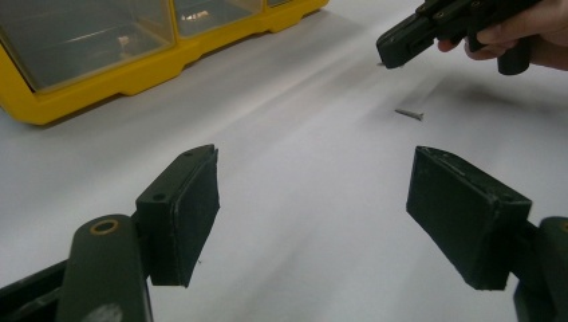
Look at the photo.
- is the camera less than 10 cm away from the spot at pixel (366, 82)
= No.
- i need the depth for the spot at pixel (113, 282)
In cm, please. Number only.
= 5
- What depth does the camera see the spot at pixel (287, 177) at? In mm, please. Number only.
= 204
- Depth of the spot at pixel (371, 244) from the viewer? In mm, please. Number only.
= 175
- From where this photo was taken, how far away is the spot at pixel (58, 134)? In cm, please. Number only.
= 21
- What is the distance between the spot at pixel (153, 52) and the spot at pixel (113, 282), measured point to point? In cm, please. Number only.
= 25
